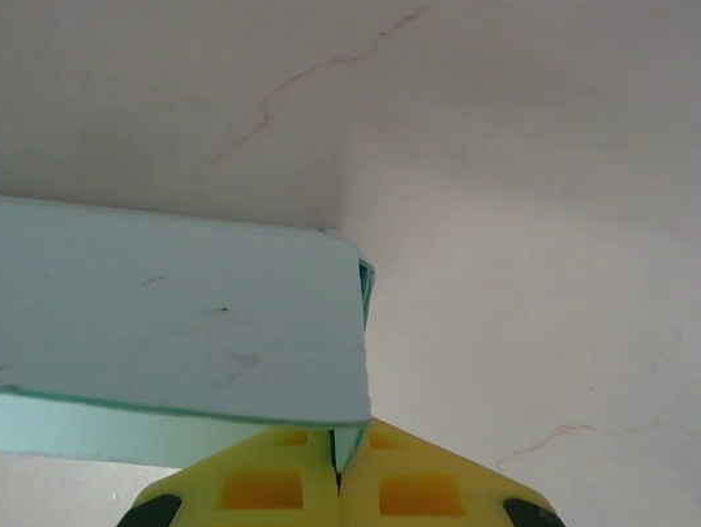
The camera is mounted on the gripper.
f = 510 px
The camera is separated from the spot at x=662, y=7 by 183 mm.
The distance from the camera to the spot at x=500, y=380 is 198 mm.
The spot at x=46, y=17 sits 175 mm from the camera.
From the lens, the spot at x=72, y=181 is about 182 mm away.
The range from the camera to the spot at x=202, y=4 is 176 mm.
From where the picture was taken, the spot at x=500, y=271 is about 193 mm away.
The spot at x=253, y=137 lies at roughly 183 mm from the camera.
